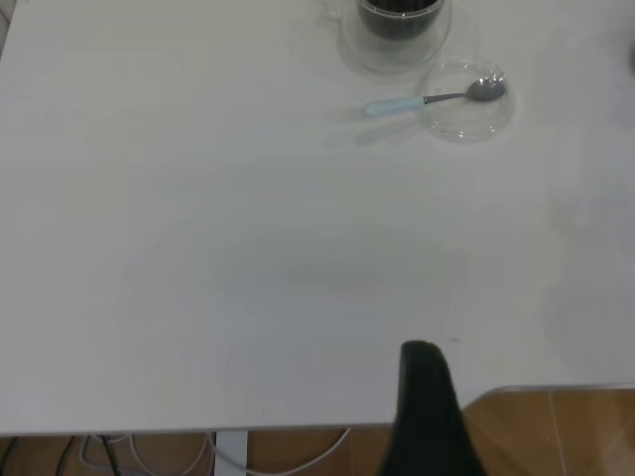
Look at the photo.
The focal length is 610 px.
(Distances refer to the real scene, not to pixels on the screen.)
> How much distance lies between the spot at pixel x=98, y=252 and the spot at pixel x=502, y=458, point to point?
About 84.9 cm apart.
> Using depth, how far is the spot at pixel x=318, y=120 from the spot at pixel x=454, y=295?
It's about 20.5 cm.
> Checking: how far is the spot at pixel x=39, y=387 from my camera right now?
About 46.3 cm.
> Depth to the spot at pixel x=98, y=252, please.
The spot at pixel x=98, y=252 sits about 51.0 cm away.
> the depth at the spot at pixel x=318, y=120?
Maybe 56.3 cm.
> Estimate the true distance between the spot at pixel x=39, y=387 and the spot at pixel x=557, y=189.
approx 44.8 cm
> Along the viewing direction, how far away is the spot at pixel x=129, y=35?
Roughly 61.1 cm from the viewpoint.
